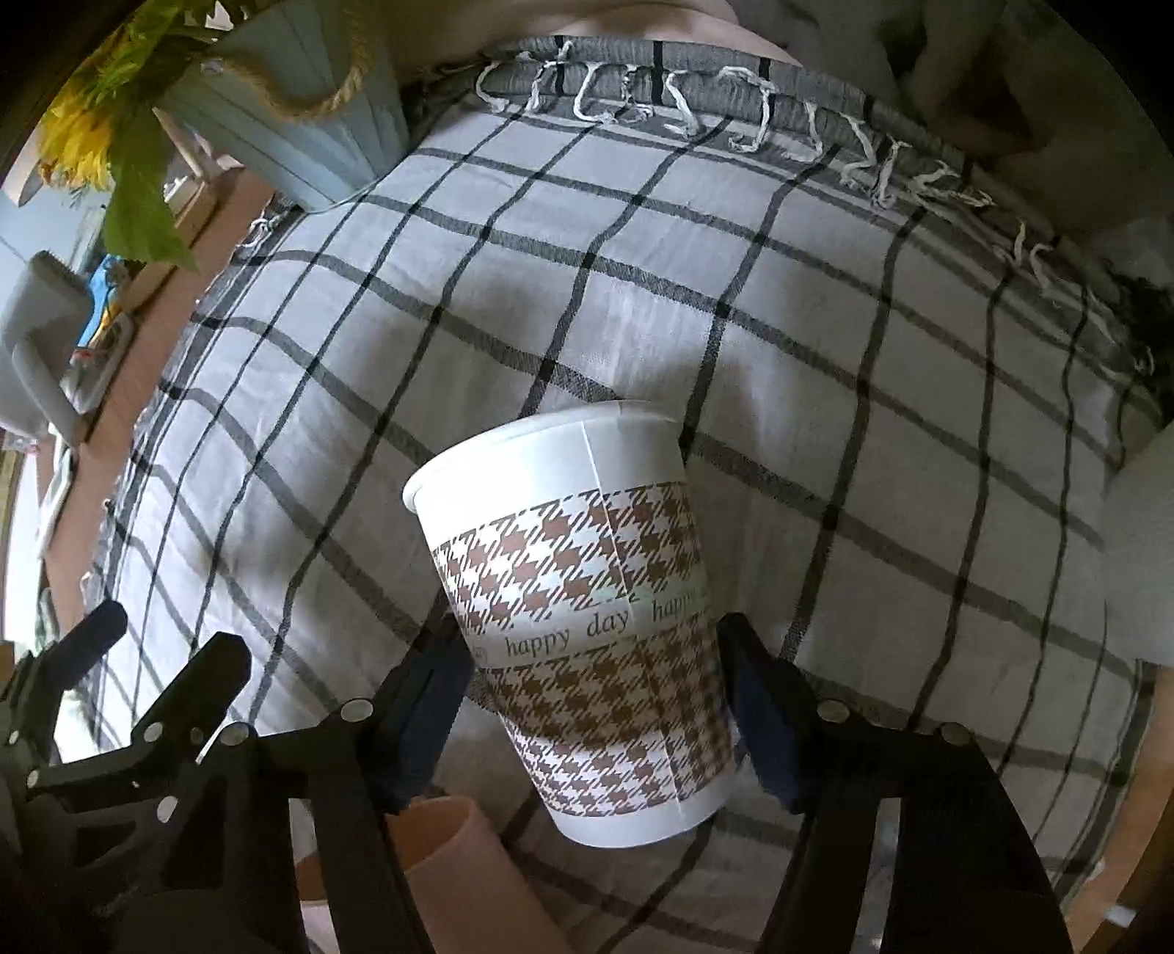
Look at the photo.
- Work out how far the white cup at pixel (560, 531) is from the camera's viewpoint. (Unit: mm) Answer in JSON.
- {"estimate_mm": 79}
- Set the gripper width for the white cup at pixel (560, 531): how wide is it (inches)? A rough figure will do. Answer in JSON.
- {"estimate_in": 2}
